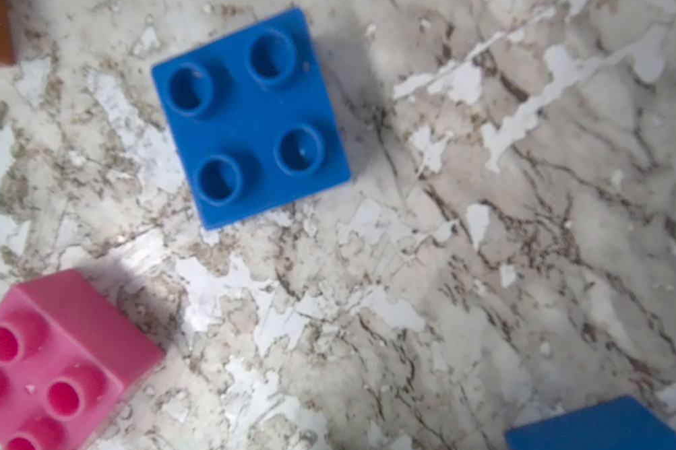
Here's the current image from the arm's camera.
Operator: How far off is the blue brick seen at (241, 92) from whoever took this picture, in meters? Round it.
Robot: 0.09 m
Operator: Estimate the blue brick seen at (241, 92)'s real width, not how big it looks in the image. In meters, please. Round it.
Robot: 0.03 m
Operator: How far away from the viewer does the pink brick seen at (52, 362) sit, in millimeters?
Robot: 98 mm
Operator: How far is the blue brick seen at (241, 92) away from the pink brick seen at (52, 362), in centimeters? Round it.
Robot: 7 cm
